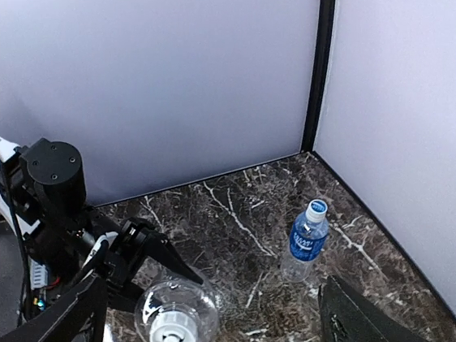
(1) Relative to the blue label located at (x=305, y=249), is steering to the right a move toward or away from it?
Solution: Toward
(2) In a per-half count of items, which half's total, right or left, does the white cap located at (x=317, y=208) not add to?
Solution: Left
